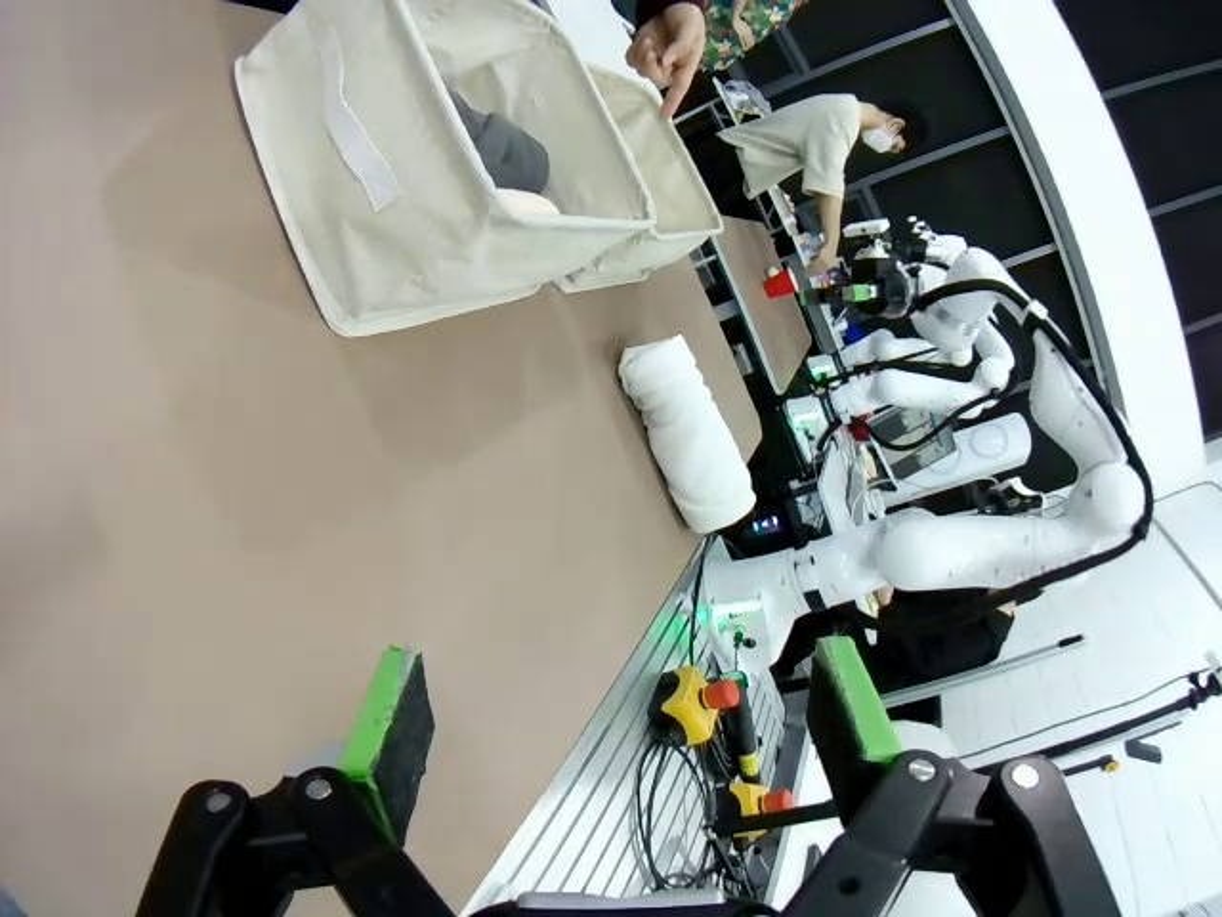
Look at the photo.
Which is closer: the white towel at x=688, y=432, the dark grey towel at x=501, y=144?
the dark grey towel
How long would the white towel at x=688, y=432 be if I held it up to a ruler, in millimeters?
211mm
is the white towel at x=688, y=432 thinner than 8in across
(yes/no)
yes
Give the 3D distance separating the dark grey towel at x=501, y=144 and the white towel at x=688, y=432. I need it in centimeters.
34.5cm
